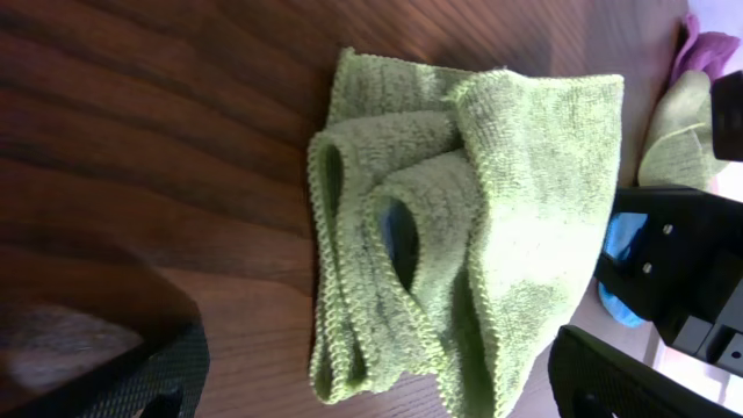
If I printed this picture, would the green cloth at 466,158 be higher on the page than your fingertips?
Yes.
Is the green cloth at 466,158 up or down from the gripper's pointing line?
You'd move up.
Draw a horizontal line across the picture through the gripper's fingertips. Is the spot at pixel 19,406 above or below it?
In the picture, the spot at pixel 19,406 is below the gripper's fingertips.
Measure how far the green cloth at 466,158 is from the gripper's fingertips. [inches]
Looks like 2.5 inches.
